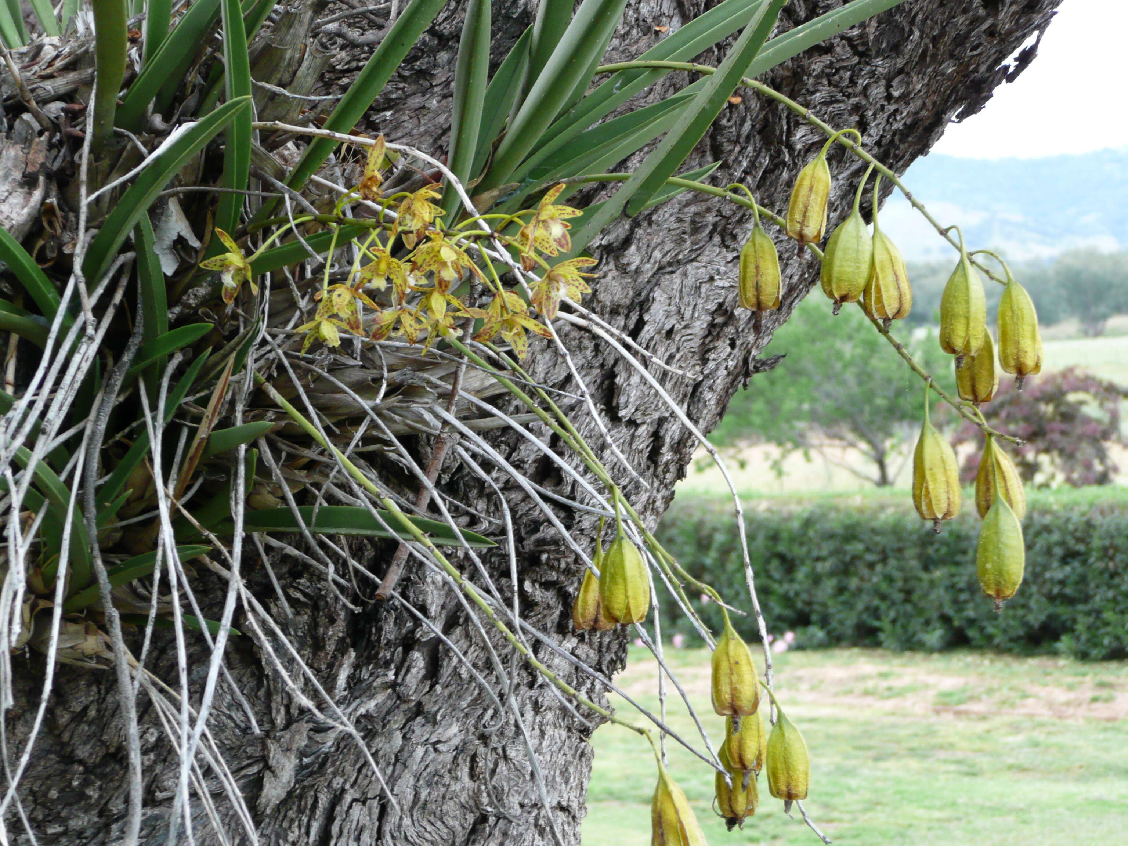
the hanging seed pod at column 848, row 256 overall length (centimeters):
5
the hanging seed pod at column 848, row 256 range from camera (centimeters):
47
the green seed pod at column 886, row 277 estimated length (centimeters):
5
the yellow orchid flower at column 547, row 228 size along longest axis (centimeters):
3
est. distance the yellow orchid flower at column 547, row 228 to the green seed pod at column 886, row 277 (centimeters):
12
camera depth of the green seed pod at column 886, row 277 (centimeters):
47
